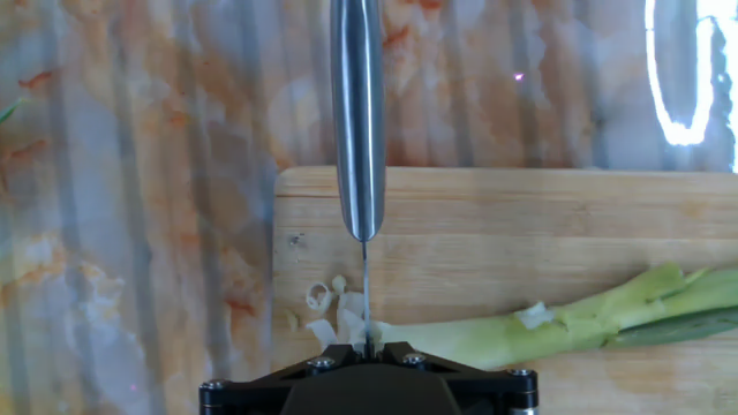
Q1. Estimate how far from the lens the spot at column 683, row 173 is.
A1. ~0.30 m.

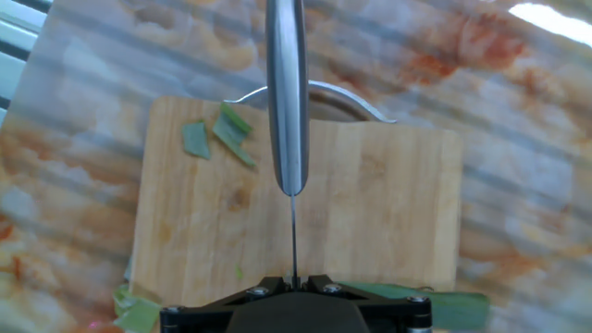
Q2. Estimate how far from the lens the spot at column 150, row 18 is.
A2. ~0.32 m.

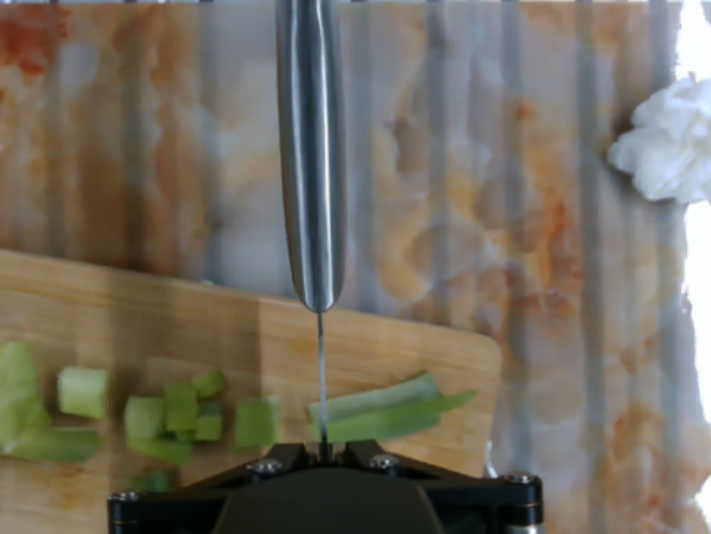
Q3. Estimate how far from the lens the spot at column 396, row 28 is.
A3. ~0.36 m.

